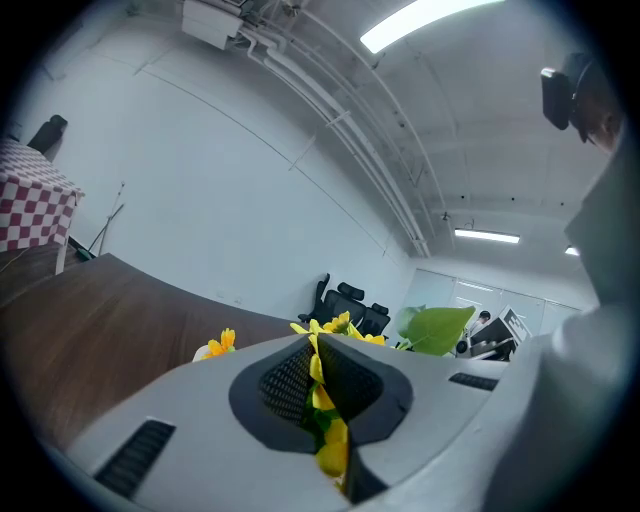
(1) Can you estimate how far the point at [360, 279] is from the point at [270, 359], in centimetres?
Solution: 274.5 centimetres
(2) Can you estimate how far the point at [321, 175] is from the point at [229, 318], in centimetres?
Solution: 200.4 centimetres
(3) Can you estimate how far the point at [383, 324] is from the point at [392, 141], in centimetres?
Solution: 298.4 centimetres
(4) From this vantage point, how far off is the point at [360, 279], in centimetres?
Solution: 267.1 centimetres
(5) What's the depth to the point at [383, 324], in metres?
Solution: 2.432 metres
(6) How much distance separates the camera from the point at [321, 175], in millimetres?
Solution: 1938 millimetres
